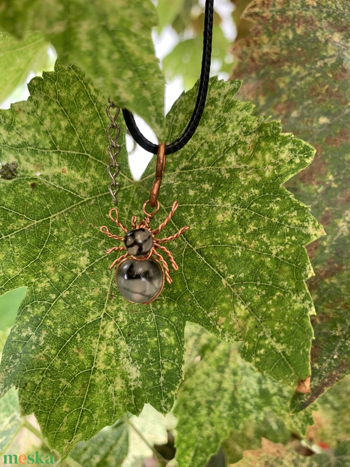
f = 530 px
Question: What's the minimum gripper opening that fits around the copper wire spider? (Unit: centimetres)
Answer: 2

Question: How far is the silver chain from me, looking through this camera? (Unit: centimetres)
Answer: 14

Question: Depth reading at the large round gemstone bead at <139, 280>? (Unit: centimetres)
Answer: 13

